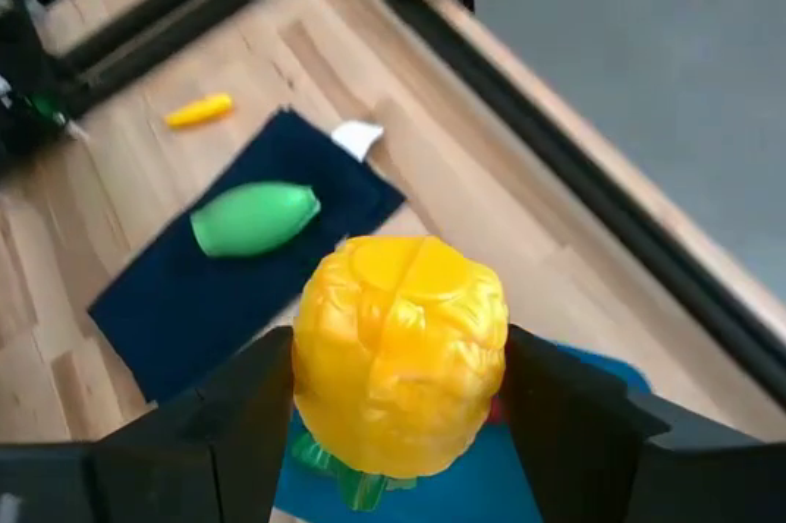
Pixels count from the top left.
Prompt: How wide must the gripper open to fit around the yellow knobbly fruit?
[a] 2 centimeters [b] 4 centimeters
Response: b

Prompt: Give me the range from the camera to the yellow knobbly fruit.
[a] 26 centimeters [b] 8 centimeters [c] 5 centimeters [d] 15 centimeters
Response: b

